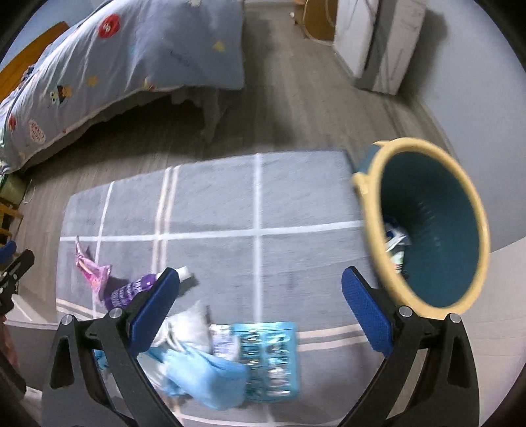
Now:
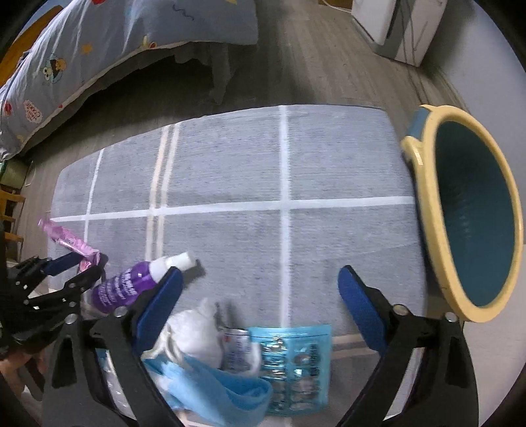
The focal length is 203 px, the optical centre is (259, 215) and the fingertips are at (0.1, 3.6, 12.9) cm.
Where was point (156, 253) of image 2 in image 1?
[160, 268]
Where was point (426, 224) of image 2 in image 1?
[368, 241]
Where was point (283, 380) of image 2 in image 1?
[259, 367]
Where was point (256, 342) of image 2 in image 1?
[237, 335]
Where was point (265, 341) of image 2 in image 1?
[244, 334]
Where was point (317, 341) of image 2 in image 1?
[284, 334]
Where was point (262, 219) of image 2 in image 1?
[240, 243]
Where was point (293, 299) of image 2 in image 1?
[264, 302]
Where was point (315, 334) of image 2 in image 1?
[282, 328]
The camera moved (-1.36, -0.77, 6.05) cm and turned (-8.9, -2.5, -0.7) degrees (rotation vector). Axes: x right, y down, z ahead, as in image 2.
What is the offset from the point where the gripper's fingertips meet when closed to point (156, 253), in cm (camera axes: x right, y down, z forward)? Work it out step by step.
In image 1: (160, 268)
Lens distortion: too large to triangulate
Estimated depth ~ 17.3 cm
Right of the camera ~ -9.9 cm
Down from the camera ~ 3.7 cm
From the fingertips = (right, down, depth) - fingertips = (-9.9, 3.7, 17.3) - (0.1, 3.6, 12.9) = (-10.0, 0.1, 4.4) cm
Between the fingers? no
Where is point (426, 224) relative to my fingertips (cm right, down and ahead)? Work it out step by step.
In image 1: (368, 241)
Lens distortion: too large to triangulate
Estimated depth ~ 12.3 cm
Right of the camera ~ 13.6 cm
Down from the camera ~ 0.8 cm
From the fingertips = (right, down, depth) - fingertips = (13.6, 0.8, 12.3) - (0.1, 3.6, 12.9) = (13.5, -2.8, -0.6) cm
Between the fingers? no
